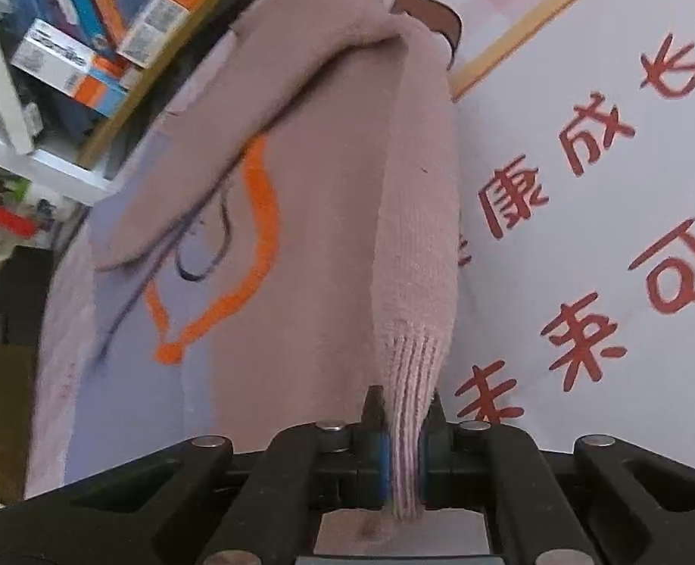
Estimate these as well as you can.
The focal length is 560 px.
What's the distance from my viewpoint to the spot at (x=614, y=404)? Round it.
0.14 m.
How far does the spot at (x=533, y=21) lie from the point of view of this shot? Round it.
0.21 m.
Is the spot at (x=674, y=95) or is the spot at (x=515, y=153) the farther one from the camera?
The spot at (x=515, y=153).
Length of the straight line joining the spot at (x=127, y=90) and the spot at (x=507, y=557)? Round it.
0.65 m.
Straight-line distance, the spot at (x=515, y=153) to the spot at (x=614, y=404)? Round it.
0.10 m.
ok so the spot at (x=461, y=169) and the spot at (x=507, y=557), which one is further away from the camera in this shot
The spot at (x=461, y=169).
